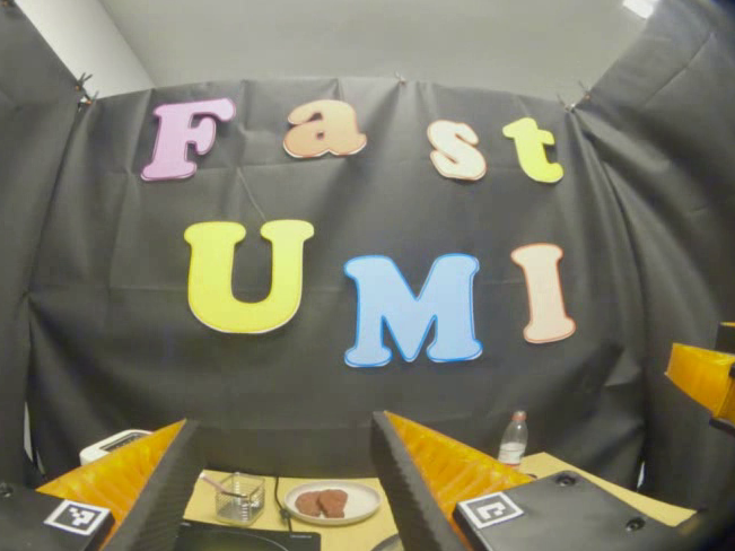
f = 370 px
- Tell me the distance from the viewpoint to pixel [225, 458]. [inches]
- 31.9 inches
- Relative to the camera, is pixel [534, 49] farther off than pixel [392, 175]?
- yes
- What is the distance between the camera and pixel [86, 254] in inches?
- 32.6 inches
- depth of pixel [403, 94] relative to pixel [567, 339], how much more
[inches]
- 6.5 inches
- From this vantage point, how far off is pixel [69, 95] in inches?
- 34.4 inches
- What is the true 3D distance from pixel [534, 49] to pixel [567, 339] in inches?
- 99.2 inches
